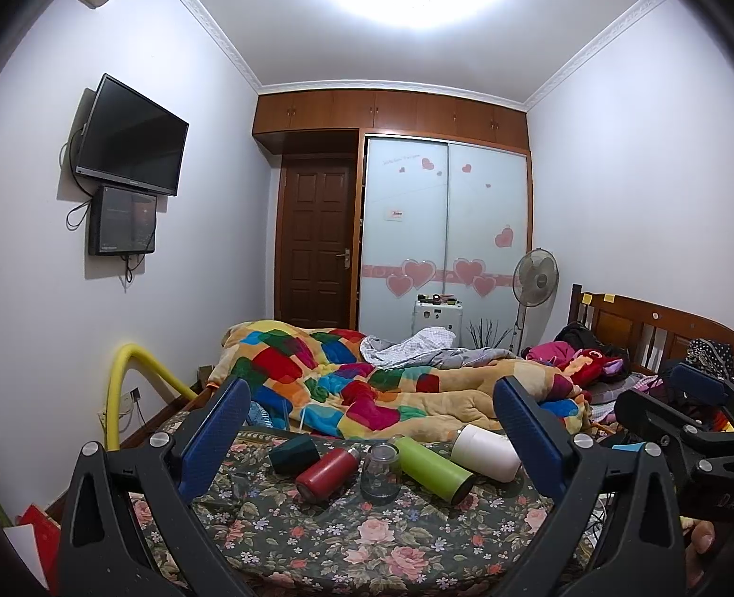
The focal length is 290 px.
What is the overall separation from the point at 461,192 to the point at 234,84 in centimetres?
213.8

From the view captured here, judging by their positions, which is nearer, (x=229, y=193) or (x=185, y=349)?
(x=185, y=349)

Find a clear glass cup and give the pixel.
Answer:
(381,472)

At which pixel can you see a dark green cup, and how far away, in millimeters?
[295, 455], 458 millimeters

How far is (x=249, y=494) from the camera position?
15.71 inches

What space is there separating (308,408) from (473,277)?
1963 millimetres

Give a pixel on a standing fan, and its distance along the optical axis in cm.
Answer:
(535, 279), 181.9 cm

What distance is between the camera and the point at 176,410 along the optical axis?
1431 mm

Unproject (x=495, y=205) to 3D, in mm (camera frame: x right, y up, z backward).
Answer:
(1122, 813, -2277)

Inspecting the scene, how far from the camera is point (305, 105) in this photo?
7.199 feet

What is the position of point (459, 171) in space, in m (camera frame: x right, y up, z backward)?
(0.793, 1.096, -2.254)

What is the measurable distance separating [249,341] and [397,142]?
6.775ft

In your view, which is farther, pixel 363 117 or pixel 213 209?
pixel 363 117

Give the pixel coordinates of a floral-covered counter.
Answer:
(371, 549)

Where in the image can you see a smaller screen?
(123, 221)

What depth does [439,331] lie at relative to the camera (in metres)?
1.38

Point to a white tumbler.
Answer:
(485,452)

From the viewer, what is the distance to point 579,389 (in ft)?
2.81

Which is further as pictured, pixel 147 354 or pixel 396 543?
pixel 147 354

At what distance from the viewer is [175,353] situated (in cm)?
149.2

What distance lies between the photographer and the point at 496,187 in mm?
2251

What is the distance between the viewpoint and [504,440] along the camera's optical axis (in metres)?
0.45

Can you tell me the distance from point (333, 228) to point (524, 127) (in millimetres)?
2236
